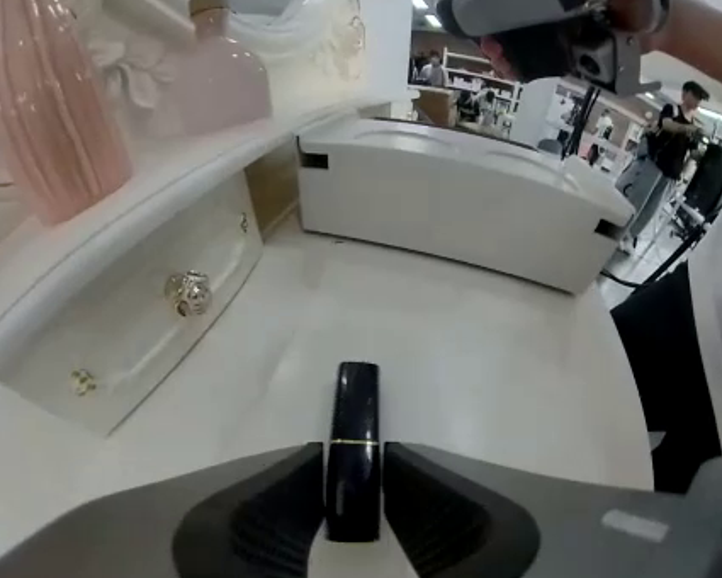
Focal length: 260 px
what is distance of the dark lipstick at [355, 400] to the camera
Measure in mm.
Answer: 107 millimeters, roughly.
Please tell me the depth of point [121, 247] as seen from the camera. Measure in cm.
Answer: I'd estimate 7.1 centimeters.
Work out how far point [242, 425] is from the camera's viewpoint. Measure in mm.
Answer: Roughly 102 millimeters.
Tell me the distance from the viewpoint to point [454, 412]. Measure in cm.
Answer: 11.3 centimeters from the camera.
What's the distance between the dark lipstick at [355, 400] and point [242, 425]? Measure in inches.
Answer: 2.2 inches
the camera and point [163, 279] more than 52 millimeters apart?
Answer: yes
